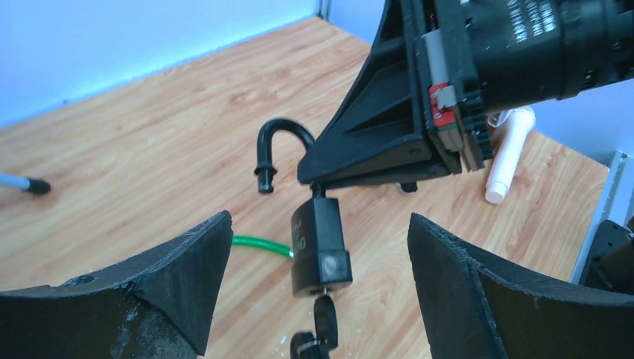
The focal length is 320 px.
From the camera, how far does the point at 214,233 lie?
0.409ft

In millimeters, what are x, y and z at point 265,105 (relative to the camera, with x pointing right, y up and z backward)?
(-99, 133, -560)

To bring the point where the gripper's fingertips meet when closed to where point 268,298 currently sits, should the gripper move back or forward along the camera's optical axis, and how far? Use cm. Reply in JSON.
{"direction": "forward", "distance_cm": 19.8}

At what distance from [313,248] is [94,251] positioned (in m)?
0.318

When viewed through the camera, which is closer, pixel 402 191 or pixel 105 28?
pixel 402 191

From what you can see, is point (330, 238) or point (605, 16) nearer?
point (605, 16)

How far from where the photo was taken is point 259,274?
0.364m

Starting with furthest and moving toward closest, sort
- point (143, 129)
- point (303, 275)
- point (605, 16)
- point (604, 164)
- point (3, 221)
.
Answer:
point (604, 164) → point (143, 129) → point (3, 221) → point (303, 275) → point (605, 16)

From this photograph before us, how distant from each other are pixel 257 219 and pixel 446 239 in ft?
1.080

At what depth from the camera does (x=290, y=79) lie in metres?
0.621

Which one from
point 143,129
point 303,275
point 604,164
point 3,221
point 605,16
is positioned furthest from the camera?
point 604,164

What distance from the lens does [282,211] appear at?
16.68 inches

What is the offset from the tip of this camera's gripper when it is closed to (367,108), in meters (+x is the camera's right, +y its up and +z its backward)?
(0.025, 0.057, -0.025)

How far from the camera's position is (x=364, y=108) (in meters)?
0.175

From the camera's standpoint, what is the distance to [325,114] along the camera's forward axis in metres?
0.562

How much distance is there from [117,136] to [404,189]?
1.404 feet

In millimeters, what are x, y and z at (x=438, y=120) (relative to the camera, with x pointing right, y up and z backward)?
(47, 25, -130)

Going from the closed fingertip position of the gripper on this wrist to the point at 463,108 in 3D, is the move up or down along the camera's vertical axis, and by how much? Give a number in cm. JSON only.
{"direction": "up", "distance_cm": 4.7}

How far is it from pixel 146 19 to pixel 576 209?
2.502ft

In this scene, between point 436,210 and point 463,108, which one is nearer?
point 463,108

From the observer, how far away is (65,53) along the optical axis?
49.1cm

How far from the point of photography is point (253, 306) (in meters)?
0.341

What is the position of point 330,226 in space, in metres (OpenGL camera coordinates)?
(0.004, -0.024, -0.175)

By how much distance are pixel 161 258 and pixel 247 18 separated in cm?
73.2

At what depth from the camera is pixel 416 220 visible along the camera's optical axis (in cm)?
13.9

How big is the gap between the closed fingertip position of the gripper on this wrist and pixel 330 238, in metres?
0.026

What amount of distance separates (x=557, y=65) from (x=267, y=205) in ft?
1.148
